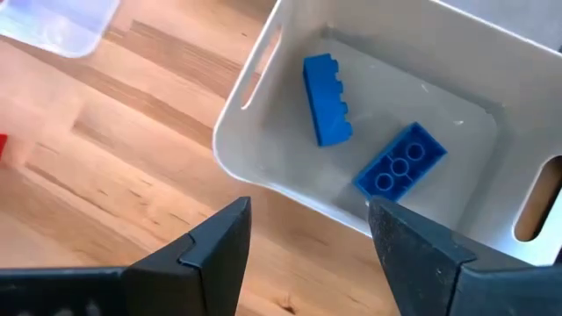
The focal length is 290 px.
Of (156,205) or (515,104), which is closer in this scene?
(515,104)

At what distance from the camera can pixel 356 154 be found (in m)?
0.238

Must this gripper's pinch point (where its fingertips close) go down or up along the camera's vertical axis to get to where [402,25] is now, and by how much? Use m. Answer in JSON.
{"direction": "up", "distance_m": 0.107}

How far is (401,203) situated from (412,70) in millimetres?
109

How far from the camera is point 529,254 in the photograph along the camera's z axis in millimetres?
165

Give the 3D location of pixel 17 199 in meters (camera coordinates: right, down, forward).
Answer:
(-0.237, 0.035, 0.248)

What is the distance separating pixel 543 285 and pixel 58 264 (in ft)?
1.047

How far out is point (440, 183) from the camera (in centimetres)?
23.2

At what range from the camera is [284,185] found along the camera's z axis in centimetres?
24.0

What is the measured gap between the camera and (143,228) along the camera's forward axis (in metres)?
0.243

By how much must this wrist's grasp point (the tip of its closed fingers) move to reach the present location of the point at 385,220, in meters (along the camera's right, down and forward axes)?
(0.021, 0.001, -0.018)

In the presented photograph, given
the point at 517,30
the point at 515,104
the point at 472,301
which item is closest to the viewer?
the point at 472,301

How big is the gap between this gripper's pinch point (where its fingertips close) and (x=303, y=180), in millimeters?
131

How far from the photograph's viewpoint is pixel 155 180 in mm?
244

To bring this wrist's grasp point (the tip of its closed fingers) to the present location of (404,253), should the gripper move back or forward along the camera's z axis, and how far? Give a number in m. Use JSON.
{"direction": "back", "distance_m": 0.029}

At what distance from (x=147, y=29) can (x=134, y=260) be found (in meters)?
0.201

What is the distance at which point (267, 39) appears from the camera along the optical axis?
0.168 metres

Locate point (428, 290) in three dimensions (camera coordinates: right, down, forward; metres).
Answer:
(0.035, 0.032, 0.069)

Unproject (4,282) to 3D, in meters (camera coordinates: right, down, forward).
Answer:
(-0.036, 0.016, 0.036)

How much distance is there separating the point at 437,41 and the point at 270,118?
134 mm

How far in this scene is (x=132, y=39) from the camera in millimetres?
249

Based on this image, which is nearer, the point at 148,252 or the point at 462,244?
the point at 462,244

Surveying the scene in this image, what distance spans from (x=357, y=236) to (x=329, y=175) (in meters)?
0.055

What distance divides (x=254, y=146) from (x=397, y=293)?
0.572 ft

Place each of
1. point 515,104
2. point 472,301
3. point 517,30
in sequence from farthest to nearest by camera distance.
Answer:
point 517,30 > point 515,104 > point 472,301

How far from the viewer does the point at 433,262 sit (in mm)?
67

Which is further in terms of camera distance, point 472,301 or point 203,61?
point 203,61
